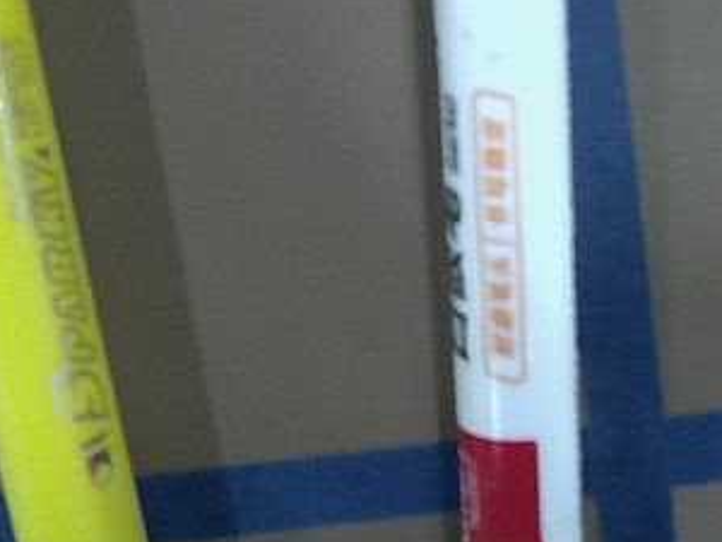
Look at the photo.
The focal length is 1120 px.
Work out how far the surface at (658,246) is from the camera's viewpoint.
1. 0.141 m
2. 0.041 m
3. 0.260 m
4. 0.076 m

1. 0.141 m

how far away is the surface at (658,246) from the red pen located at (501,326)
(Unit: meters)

0.026 m.

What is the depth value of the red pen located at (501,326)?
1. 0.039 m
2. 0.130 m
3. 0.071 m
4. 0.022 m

2. 0.130 m

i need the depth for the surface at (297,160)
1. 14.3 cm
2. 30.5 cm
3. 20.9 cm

1. 14.3 cm

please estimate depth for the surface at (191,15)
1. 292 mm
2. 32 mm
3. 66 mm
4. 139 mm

4. 139 mm

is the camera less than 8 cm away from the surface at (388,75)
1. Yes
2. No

2. No

